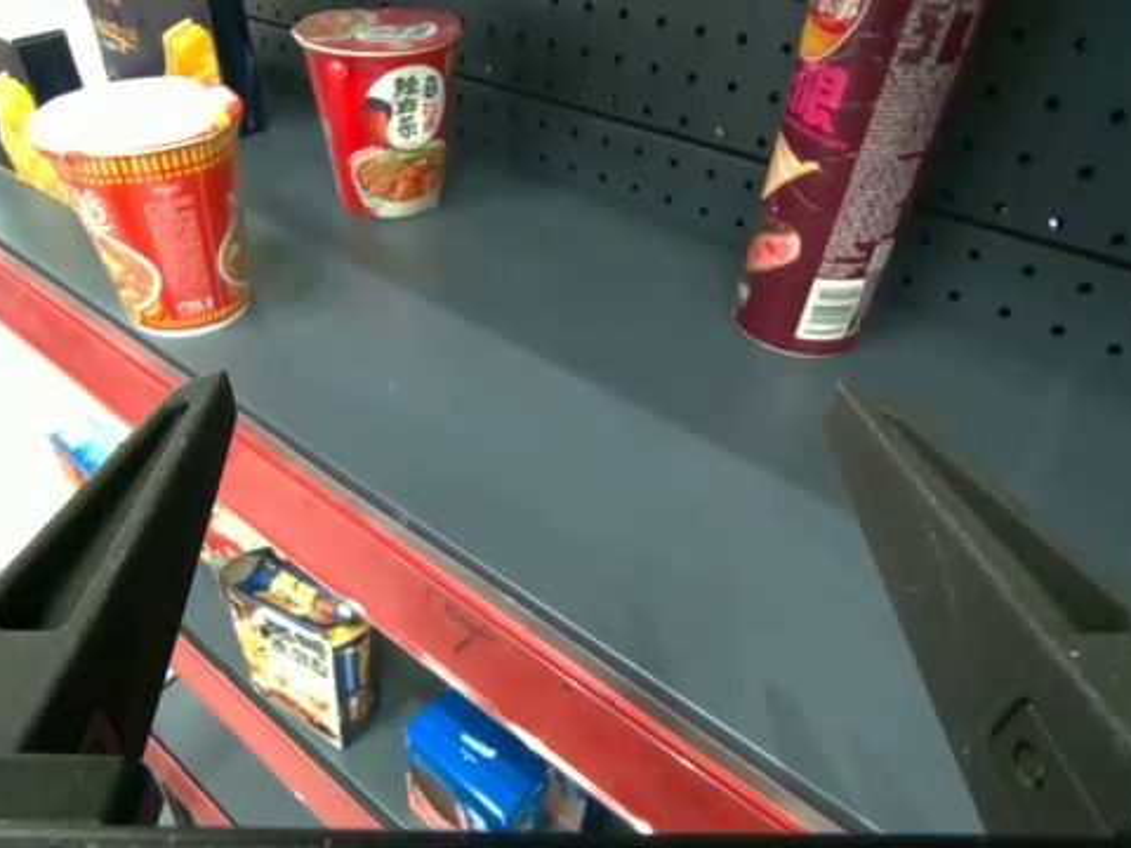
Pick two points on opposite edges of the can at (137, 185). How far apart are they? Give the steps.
Physical size ~ 13.1 cm
Edges: (134, 81), (143, 328)
Apparent size = sqrt((143 - 134)**2 + (328 - 81)**2) = 247 px
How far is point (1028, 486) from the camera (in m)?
0.368
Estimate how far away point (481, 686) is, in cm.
34.0
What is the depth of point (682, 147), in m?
0.529
